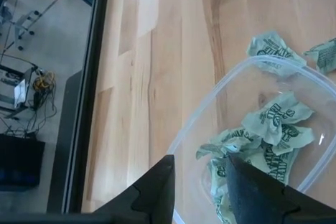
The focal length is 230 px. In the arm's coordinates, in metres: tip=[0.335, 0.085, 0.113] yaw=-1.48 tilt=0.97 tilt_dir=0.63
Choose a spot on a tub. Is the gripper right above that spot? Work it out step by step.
Tub: at (332, 147)
Spot straight below the gripper: (272, 193)
Offset right in the picture ~ 0.049 m
Offset up in the picture ~ 0.028 m
Picture right, in the arm's axes = (cos(yaw), sin(yaw)) = (cos(-1.48), sin(-1.48)) = (0.091, -0.996)
Picture up, in the arm's axes = (-sin(yaw), cos(yaw)) = (0.996, 0.091)
Move = offset right * picture right + offset up * picture up = 0.049 * (0.091, -0.996) + 0.028 * (0.996, 0.091) = (0.032, -0.046) m
New position = tip + move = (0.335, 0.085) + (0.032, -0.046) = (0.367, 0.039) m
Length of the move = sqrt(0.032**2 + (-0.046)**2) = 0.056 m
Lined up (within 0.02 m)? 0.056 >= 0.02, so no
